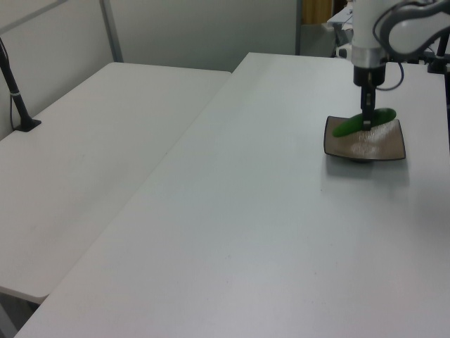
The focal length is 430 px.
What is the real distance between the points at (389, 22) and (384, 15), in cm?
7.9
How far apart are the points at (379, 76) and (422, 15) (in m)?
0.21
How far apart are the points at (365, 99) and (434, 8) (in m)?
0.28
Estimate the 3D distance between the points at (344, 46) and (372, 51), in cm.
10.1
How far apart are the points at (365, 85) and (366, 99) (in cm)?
3.5
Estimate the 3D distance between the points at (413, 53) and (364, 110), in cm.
20.7
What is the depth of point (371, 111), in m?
1.06
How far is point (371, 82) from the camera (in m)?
1.04
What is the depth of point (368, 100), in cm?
105.6
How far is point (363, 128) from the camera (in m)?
1.13
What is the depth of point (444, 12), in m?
0.82
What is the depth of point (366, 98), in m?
1.06
